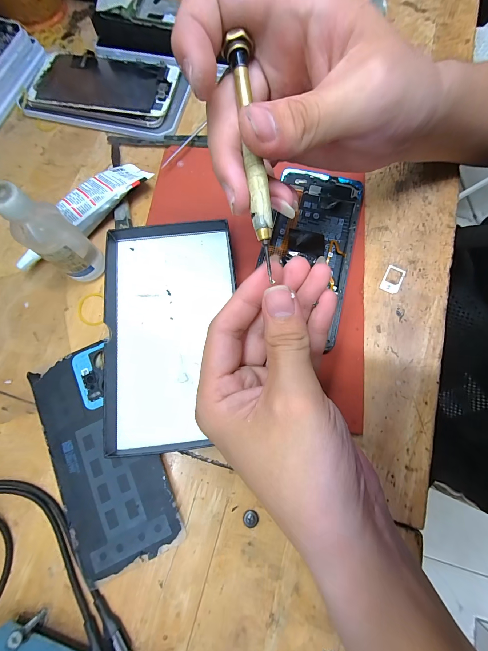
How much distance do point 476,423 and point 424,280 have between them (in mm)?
191

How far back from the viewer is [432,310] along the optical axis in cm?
22.7

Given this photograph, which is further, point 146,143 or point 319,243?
point 146,143

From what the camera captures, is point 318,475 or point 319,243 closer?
point 318,475

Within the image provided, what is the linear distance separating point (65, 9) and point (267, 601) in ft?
2.149

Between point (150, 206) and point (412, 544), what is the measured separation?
0.346 m

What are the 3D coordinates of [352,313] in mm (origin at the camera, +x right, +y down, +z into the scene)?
(90, -10, 220)

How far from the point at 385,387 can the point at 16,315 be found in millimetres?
317

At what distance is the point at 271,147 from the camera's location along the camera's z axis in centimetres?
11.8

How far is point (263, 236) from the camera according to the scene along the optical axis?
13.0 centimetres

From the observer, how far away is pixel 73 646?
165 mm

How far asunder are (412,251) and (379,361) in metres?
0.108

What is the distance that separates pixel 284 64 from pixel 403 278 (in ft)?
0.599

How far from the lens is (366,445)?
0.201 meters

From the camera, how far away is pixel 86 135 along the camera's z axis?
28.4 cm

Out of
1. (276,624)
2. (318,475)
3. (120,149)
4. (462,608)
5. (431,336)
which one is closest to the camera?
(318,475)

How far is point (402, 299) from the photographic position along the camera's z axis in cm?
23.0

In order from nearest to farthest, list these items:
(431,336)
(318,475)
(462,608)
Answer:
1. (318,475)
2. (431,336)
3. (462,608)

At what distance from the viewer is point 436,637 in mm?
119

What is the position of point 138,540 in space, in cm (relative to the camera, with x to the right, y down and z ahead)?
(-7.2, 14.8, 18.2)

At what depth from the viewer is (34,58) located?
29.8 centimetres

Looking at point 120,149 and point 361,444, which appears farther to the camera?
point 120,149

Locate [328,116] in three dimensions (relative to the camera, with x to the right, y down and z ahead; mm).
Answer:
(37, -92, 116)
